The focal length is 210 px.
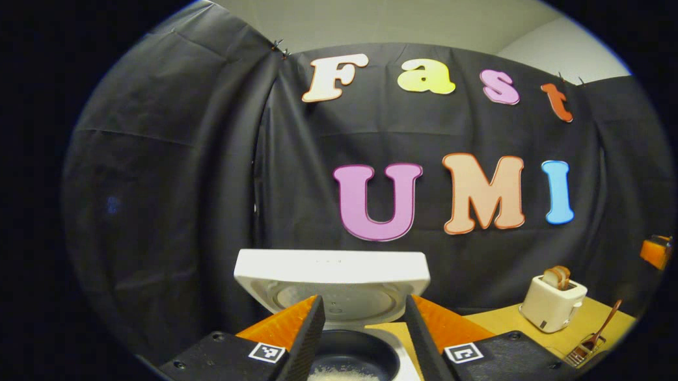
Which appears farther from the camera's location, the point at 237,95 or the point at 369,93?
the point at 369,93

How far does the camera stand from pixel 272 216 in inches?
27.12

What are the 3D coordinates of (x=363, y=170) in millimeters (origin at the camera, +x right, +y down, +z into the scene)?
(83, -79, 715)

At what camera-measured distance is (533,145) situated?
523mm

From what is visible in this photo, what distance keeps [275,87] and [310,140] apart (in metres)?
0.363

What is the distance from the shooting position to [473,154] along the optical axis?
59.6cm

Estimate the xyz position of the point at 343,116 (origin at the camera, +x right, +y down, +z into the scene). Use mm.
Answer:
(9, -324, 758)

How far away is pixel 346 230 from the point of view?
704mm

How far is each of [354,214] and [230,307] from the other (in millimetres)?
568

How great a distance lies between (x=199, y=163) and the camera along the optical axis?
1.592ft

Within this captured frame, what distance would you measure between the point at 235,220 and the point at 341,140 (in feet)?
1.586

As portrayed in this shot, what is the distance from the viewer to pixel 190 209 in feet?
1.468

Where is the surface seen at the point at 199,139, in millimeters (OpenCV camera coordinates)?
(-402, -172, 479)

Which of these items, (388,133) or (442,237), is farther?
(388,133)

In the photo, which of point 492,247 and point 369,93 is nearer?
point 492,247

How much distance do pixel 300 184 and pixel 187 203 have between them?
40.3 centimetres

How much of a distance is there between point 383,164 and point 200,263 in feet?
2.225

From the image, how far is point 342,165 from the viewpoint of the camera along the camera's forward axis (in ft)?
2.441

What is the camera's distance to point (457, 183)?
599mm

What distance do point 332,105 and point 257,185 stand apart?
451 mm

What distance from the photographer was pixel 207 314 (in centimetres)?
41.0
